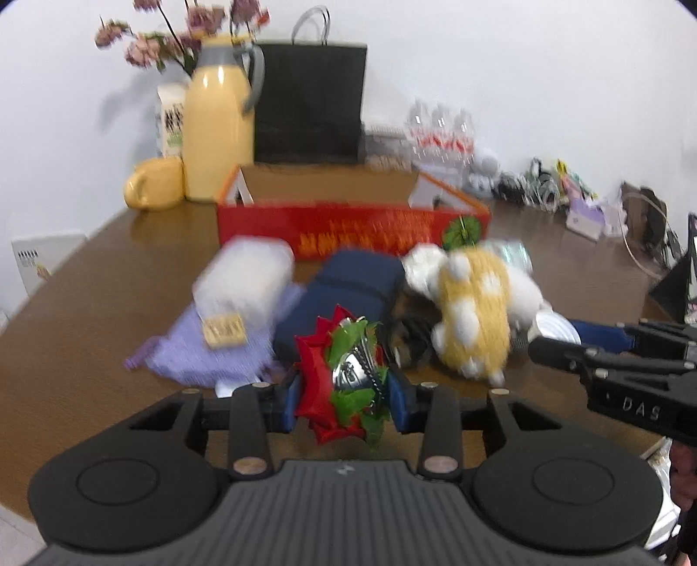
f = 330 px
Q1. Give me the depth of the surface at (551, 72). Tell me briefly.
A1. It's about 26.3 inches away.

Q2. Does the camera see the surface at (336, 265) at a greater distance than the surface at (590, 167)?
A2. no

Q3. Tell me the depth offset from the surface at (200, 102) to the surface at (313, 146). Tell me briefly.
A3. The surface at (313, 146) is farther by 8.0 inches.

